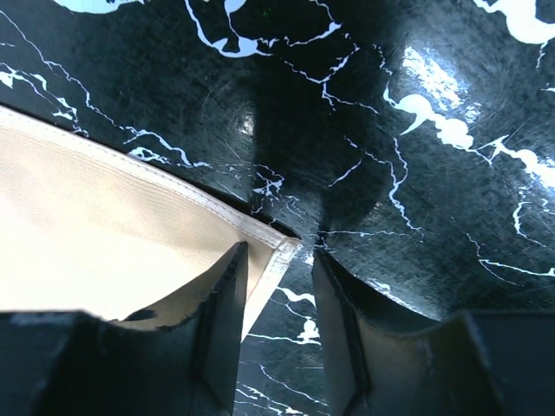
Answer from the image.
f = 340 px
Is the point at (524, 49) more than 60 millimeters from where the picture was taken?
yes
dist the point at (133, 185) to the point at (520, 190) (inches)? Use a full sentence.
A straight line from the point at (133, 185) to the point at (520, 190) would be 5.8 inches long.
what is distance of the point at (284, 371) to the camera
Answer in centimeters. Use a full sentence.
From the viewpoint of this photo, the point at (284, 371) is 21.8 centimeters away.
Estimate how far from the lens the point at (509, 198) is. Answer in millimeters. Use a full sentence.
The point at (509, 198) appears at a camera distance of 120 millimeters.
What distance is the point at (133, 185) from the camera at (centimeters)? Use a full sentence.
Relative to the camera, the point at (133, 185) sits at a depth of 14.0 centimeters.
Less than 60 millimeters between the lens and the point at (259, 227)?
no
